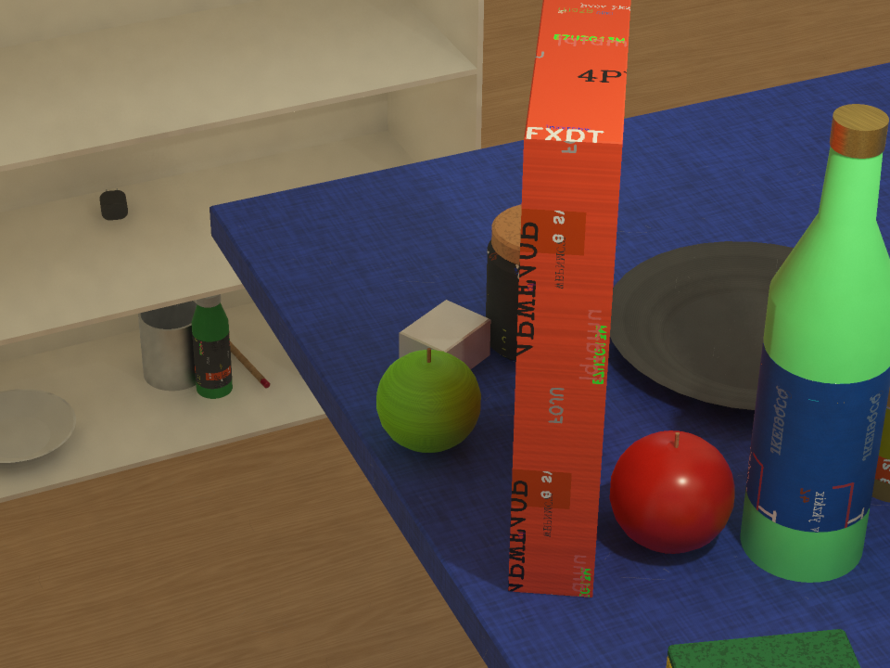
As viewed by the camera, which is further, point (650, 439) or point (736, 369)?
point (736, 369)

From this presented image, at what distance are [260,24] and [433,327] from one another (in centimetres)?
106.8

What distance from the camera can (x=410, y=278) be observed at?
153.6cm

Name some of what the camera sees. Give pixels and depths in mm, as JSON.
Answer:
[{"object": "block", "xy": [450, 334], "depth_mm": 1421}, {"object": "bottle", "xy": [824, 373], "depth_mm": 1175}]

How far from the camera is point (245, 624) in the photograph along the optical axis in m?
2.21

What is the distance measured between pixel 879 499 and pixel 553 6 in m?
0.39

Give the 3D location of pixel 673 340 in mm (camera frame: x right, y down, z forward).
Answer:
(162, 4, 1467)

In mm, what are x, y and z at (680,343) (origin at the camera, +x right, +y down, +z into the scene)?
(166, 7, 1463)

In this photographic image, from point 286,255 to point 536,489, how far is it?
0.42 metres

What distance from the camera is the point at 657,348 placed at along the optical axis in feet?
4.76

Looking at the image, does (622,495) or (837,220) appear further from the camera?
(622,495)

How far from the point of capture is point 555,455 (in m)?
1.19

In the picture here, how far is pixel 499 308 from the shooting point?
1.43m

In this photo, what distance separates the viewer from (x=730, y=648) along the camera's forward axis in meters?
1.17

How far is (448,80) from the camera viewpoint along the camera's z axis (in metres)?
2.41

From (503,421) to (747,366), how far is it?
181 mm

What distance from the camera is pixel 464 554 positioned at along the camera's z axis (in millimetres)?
1283

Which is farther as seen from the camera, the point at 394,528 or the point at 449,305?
the point at 394,528
